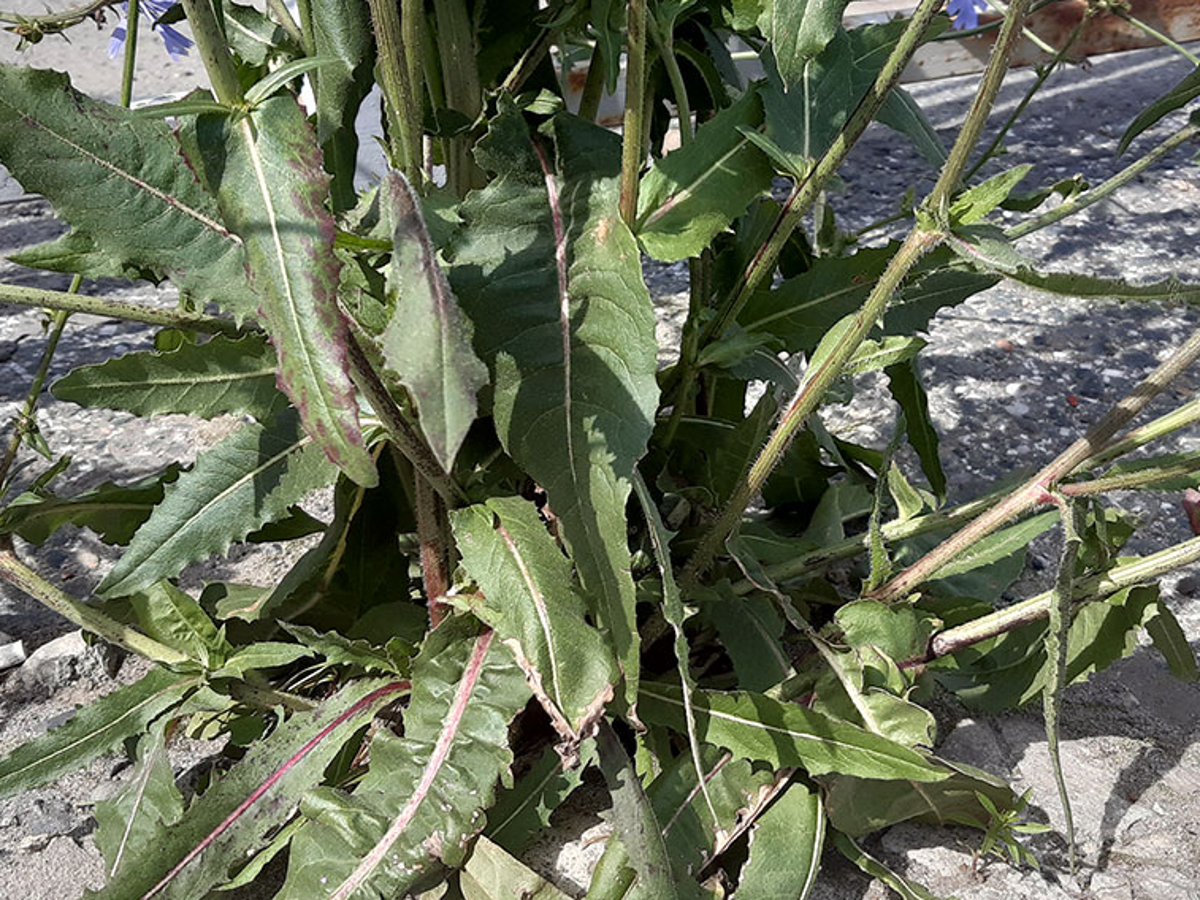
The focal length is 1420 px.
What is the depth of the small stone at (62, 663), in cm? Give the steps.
Edges: (15, 681), (120, 652)
Physical size ≈ 3.6 cm
Size in the image = sqrt((120 - 15)^2 + (681 - 652)^2) = 109 px
Distance from the camera = focal length * physical size / size in the image = 1420 * 3.6 / 109 = 46.9 cm
